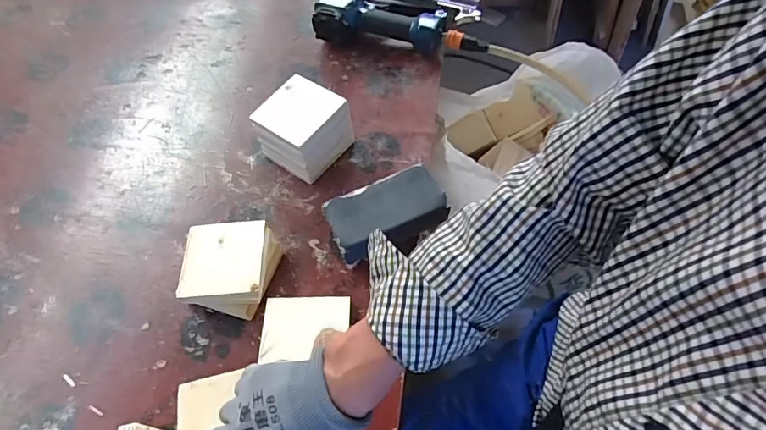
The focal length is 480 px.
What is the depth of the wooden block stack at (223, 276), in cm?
55.4
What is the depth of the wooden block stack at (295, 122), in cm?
62.6
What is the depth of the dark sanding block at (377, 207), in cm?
57.1
